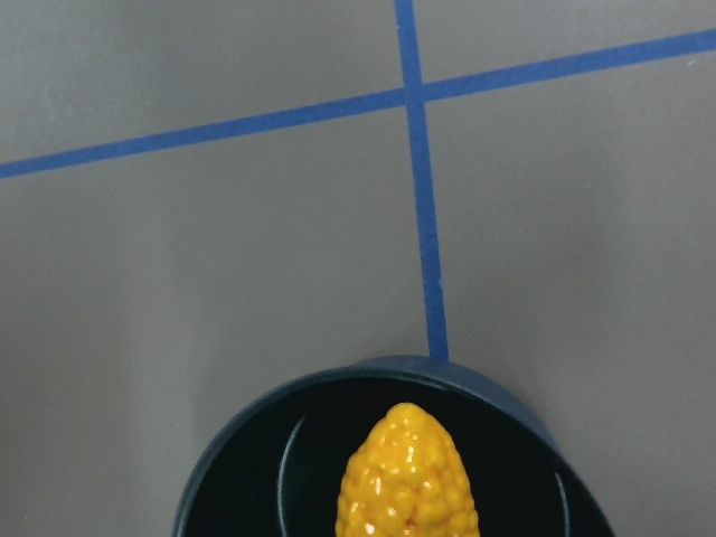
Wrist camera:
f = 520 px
Q1. What's the z-distance of pixel (x=561, y=286) from the camera? In cm, please. Just the number.
A1. 25.8

Q2. Assess if pixel (x=260, y=318) is at a larger distance from the camera than pixel (x=562, y=298). Write 1 for yes and 0 for no.
A2. 1

Q3. Let me know the depth of pixel (x=242, y=472). In cm, please. Just the number.
A3. 25.0

